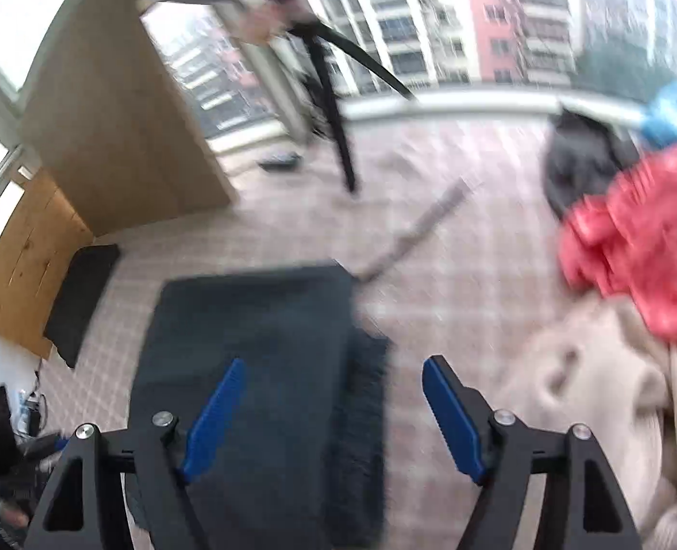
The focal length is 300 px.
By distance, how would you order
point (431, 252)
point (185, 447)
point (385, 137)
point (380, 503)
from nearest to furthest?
point (185, 447) → point (380, 503) → point (431, 252) → point (385, 137)

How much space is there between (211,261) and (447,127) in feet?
1.125

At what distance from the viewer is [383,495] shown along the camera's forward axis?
163mm

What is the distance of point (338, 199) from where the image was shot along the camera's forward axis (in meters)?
0.324

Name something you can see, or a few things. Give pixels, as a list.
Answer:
- cream ribbed knit (620, 392)
- black tripod leg (337, 137)

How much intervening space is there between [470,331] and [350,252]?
13.3cm

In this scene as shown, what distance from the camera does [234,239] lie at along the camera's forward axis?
354 mm

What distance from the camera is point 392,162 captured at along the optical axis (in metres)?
0.324

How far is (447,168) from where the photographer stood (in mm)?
291

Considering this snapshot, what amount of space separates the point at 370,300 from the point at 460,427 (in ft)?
0.586

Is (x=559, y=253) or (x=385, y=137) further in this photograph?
(x=385, y=137)

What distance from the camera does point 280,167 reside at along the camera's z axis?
396 mm

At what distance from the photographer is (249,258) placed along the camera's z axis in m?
0.327

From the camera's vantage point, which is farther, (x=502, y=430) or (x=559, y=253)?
(x=559, y=253)

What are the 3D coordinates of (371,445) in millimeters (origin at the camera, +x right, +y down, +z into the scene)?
(24, 121, 185)

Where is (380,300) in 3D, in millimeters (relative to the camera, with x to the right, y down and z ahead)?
(35, 21, 246)

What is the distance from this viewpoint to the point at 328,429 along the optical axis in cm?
19.1

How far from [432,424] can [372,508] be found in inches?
2.94
